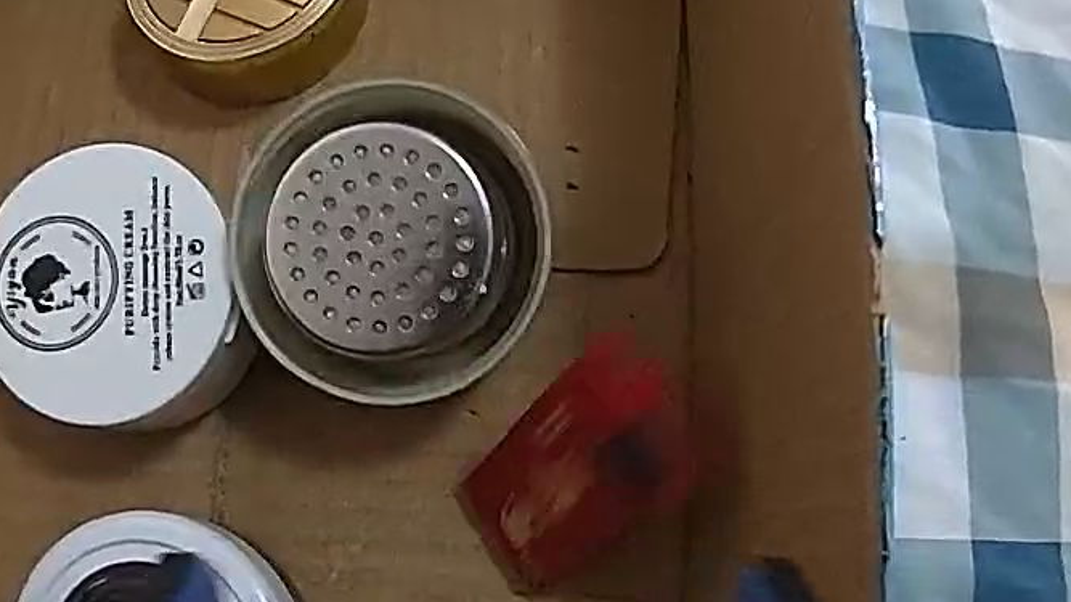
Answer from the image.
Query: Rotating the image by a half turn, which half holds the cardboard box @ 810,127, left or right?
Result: left
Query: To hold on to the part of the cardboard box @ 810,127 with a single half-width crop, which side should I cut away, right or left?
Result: left
